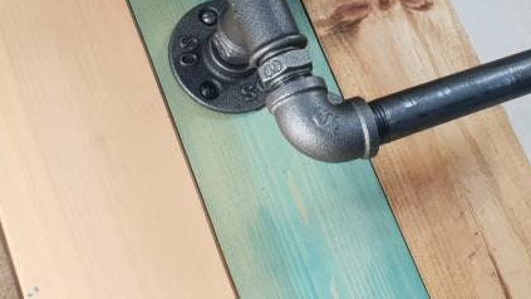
Q: How long is the pipe elbow joint seen at (324, 122) physically? Reply in plain English.
A: The longest visible dimension of the pipe elbow joint seen at (324, 122) is 5.6 cm.
